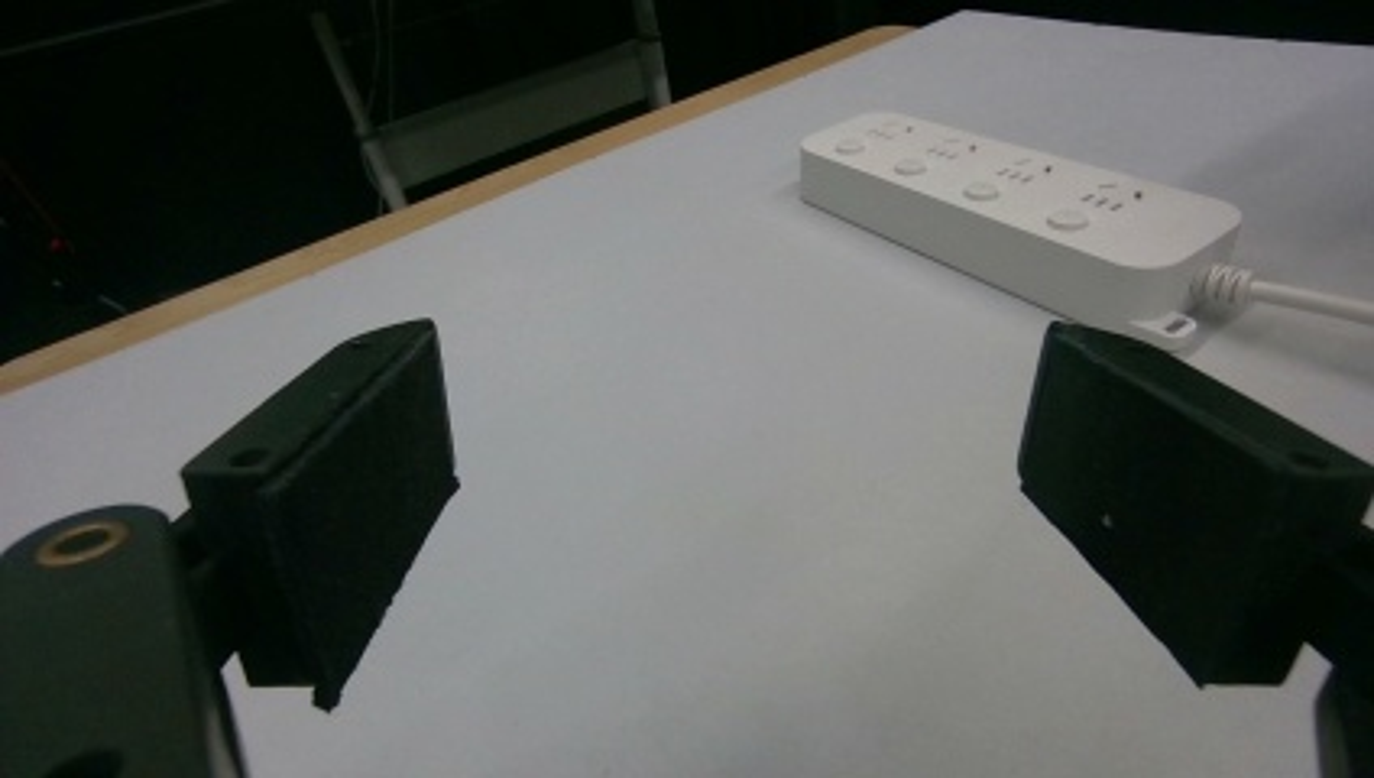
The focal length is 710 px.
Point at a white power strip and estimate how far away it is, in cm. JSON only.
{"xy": [1093, 241], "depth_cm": 27.2}
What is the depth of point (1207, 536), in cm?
7.3
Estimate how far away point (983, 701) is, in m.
0.175
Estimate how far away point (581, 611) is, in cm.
21.5
